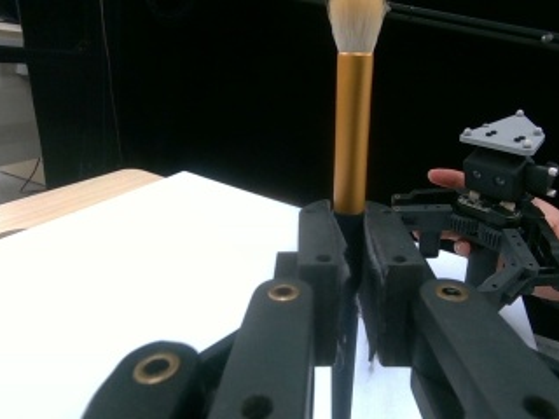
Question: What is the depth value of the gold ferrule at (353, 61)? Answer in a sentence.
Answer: Along the camera's viewing axis, the gold ferrule at (353, 61) is 3.5 in out.

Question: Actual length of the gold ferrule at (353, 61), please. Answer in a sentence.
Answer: The estimated length of the gold ferrule at (353, 61) is 1.6 in.

